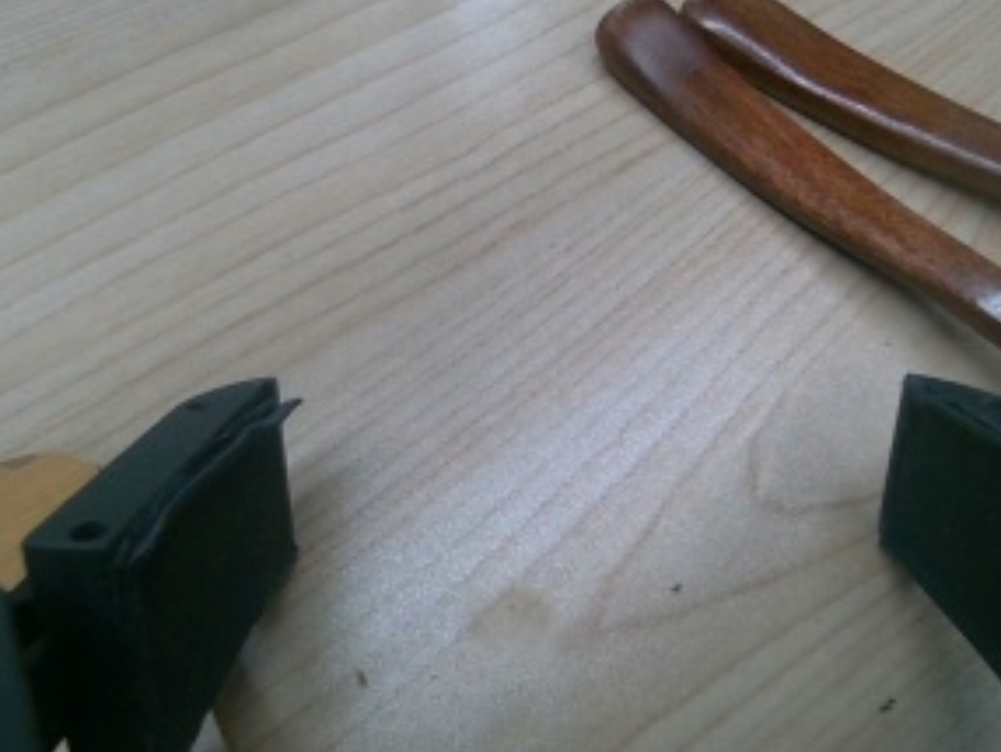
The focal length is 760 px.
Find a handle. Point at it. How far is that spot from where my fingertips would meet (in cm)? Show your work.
Where the fingertips would meet: at (572, 428), depth ~ 11.4 cm
Handle: at (782, 54), depth ~ 13.5 cm
Ahead = object depth - fingertip depth = 13.5 - 11.4 = 2.1 cm
Right of the fingertips ~ 4.0 cm
Down from the fingertips ~ -6.6 cm
Straight-line distance = sqrt(ahead**2 + right**2 + down**2) = sqrt(2.1**2 + 4.0**2 + (-6.6)**2) = 8.0 cm
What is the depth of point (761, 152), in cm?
12.6
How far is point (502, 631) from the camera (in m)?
0.096
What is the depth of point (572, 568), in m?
0.100
